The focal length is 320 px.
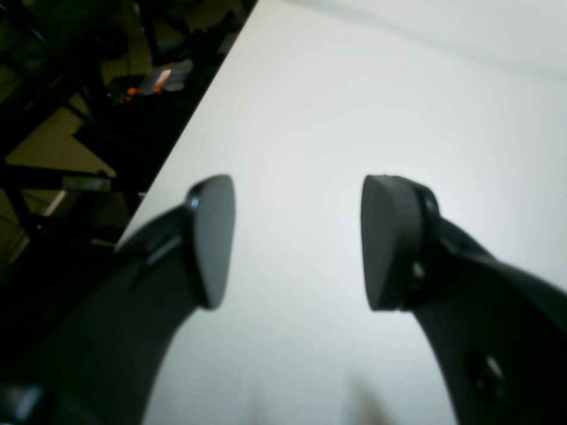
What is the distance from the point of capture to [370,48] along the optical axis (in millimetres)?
383

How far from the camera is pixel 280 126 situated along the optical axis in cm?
35.9

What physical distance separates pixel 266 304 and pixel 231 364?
1.81 inches

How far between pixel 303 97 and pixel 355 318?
263mm

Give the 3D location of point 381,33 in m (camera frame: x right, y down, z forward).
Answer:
(0.122, -0.223, 0.393)

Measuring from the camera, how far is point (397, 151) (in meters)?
0.28

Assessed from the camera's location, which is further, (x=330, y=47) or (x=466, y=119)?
(x=330, y=47)

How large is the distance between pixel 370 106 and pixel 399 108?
0.03 metres

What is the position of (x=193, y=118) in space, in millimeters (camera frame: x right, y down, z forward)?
(-119, -125, 435)

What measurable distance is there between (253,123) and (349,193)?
0.555 feet

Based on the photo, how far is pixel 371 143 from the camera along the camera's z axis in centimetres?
29.3

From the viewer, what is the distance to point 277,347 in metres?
0.22

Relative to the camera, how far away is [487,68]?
29.5 centimetres

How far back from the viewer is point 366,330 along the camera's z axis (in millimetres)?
202

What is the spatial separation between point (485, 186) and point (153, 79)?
1035 millimetres

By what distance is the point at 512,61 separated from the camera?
0.29 metres

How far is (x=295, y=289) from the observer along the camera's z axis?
23.7cm

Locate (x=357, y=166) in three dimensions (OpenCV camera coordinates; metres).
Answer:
(0.066, -0.041, 0.284)

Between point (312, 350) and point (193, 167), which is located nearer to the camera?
point (312, 350)

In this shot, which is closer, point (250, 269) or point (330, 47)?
point (250, 269)

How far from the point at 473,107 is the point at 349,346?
0.23 meters
